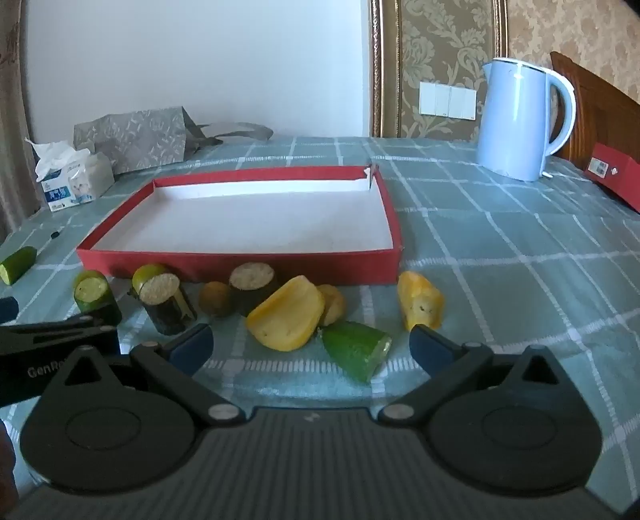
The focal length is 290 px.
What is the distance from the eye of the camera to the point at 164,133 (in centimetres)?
51.8

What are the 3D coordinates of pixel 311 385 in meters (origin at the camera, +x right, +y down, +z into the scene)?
(0.000, 0.079, 0.167)

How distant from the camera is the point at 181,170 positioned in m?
0.515

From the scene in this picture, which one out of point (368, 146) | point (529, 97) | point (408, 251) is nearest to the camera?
point (408, 251)

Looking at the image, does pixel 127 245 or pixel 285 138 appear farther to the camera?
pixel 285 138

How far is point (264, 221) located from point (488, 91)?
1.665ft

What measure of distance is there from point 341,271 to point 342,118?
0.693 m

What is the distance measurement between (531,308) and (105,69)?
45.77 inches

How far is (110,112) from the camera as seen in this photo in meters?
0.737

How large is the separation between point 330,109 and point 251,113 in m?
0.226

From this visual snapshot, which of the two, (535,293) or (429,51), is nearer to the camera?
(535,293)

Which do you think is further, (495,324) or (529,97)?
(529,97)

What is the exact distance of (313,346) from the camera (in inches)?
7.48

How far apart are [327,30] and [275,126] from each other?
0.323 metres

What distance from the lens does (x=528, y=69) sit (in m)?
0.353

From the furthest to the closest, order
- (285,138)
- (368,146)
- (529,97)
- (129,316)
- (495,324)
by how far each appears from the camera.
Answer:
(285,138), (368,146), (529,97), (129,316), (495,324)

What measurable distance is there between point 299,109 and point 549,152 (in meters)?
0.649

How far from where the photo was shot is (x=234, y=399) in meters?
0.158

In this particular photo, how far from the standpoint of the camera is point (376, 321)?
0.683 feet

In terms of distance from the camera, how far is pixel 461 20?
53.4 cm

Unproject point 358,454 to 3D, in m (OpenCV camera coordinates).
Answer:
(0.009, 0.037, 0.045)

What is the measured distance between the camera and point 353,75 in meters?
0.723

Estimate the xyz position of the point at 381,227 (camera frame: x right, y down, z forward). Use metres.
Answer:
(0.073, -0.028, 0.304)
